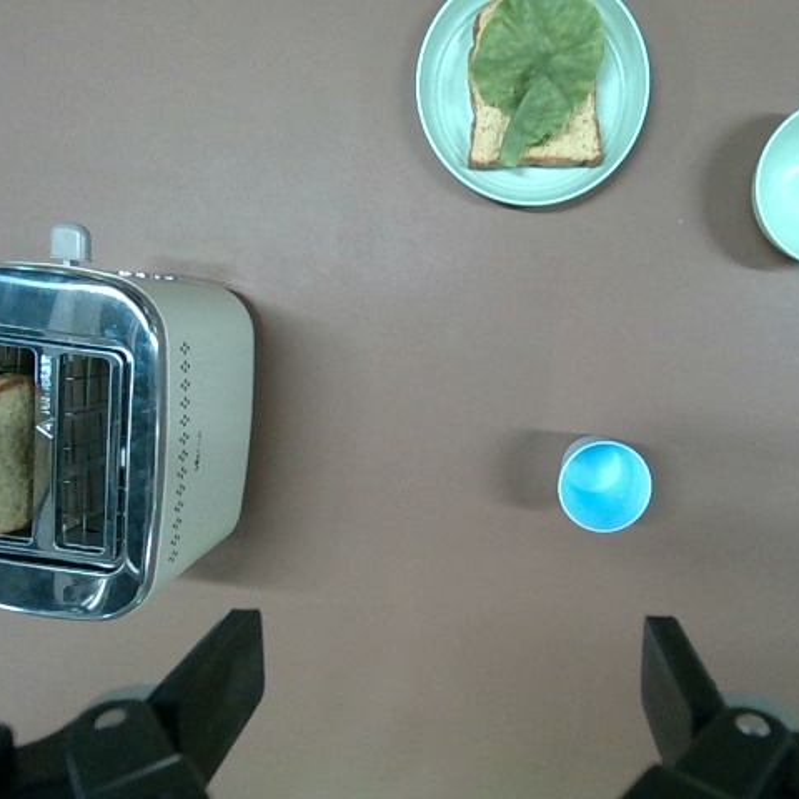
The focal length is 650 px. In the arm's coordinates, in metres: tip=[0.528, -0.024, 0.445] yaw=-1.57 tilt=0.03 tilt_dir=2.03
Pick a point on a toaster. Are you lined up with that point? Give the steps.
Toaster: at (135, 358)
Where the gripper would land: (497, 424)
Error right in the picture: about -0.239 m
Error up in the picture: about 0.071 m
Picture right, in the arm's axes = (cos(yaw), sin(yaw)) = (cos(-1.57), sin(-1.57)) = (0.001, -1.000)
Picture up, in the arm's axes = (-sin(yaw), cos(yaw)) = (1.000, 0.001)
Move = error right * picture right + error up * picture up = -0.239 * (0.001, -1.000) + 0.071 * (1.000, 0.001) = (0.071, 0.239) m
New position = tip + move = (0.528, -0.024) + (0.071, 0.239) = (0.599, 0.215) m
Distance to move = sqrt(0.071^2 + 0.239^2) = 0.249 m
Lined up (within 0.02 m)? 0.249 >= 0.02, so no
